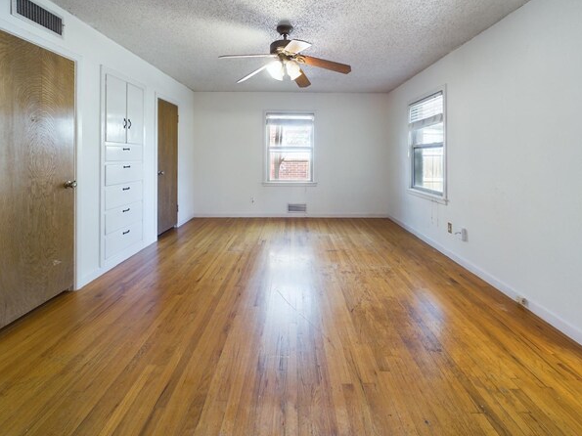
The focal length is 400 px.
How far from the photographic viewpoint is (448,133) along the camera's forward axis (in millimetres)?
4718

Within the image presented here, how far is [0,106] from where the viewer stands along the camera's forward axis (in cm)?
255

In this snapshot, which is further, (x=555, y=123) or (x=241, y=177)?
(x=241, y=177)

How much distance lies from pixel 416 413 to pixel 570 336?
147 centimetres

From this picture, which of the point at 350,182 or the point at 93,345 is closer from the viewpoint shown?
the point at 93,345

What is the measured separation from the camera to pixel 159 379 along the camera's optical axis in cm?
207

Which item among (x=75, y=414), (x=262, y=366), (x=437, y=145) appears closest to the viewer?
(x=75, y=414)

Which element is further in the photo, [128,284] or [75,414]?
[128,284]

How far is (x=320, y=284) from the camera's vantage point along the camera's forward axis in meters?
3.68

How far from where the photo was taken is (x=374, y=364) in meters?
2.24

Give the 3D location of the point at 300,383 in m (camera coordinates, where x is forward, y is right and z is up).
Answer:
(2.04, 0.05, -0.85)

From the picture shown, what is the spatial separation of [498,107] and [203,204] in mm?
5581

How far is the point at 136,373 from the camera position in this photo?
213cm

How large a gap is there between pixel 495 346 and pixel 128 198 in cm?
397

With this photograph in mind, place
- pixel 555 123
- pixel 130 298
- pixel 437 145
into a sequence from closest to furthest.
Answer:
1. pixel 555 123
2. pixel 130 298
3. pixel 437 145

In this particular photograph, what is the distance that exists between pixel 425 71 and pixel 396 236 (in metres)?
2.37

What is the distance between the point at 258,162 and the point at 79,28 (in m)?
4.37

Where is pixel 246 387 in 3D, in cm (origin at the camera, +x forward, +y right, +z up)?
(200, -22, -85)

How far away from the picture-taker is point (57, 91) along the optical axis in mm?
3166

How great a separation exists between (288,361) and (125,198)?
3.13 meters

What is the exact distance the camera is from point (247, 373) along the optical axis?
214 cm

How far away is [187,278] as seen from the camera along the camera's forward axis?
3.90 metres

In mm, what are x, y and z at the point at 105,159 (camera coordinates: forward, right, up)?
(4028, -1859, 583)
